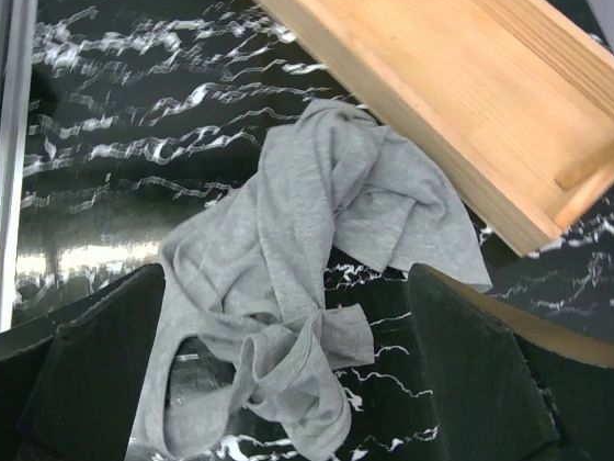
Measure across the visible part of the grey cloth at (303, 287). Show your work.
Real size ≈ 34.9 cm
Edges: (155, 446), (426, 156)
Size in the image = √((426 - 155)² + (446 - 156)²) = 397 px
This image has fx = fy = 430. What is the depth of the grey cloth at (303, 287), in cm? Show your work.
Depth = focal length × real size / size in the image = 430 × 34.9 / 397 = 37.8 cm
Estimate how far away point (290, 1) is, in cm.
47.2
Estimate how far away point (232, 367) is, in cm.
37.1
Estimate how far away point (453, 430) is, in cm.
11.1
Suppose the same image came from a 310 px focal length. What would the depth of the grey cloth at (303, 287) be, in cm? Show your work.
Depth = focal length × real size / size in the image = 310 × 34.9 / 397 = 27.3 cm
